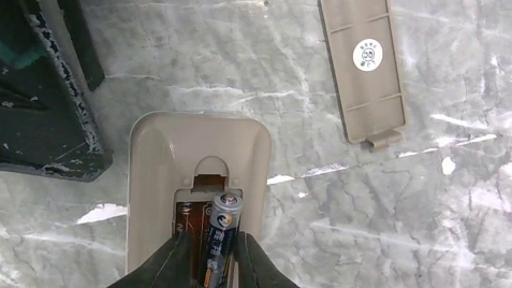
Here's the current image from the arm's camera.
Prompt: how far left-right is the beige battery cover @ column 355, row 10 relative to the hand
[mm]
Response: 51 mm to the right

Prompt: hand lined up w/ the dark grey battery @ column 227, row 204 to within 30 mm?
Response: yes

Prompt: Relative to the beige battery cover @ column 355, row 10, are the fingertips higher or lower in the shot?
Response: lower

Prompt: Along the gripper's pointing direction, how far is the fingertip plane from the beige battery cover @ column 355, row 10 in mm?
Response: 64 mm

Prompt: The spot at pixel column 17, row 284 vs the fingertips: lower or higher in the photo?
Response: lower

